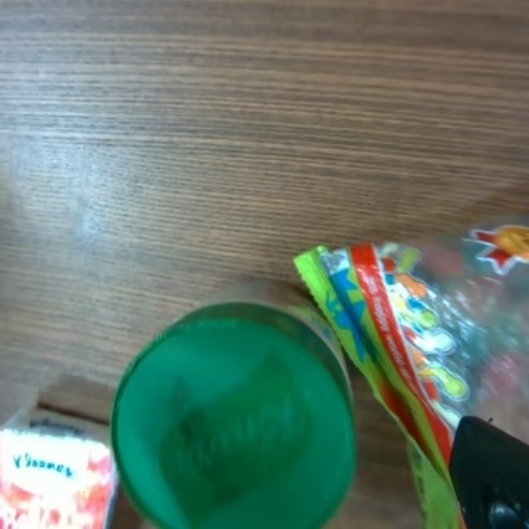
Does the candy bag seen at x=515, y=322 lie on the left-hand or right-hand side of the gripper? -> right
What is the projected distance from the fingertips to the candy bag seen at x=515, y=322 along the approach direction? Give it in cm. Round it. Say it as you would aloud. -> six centimetres
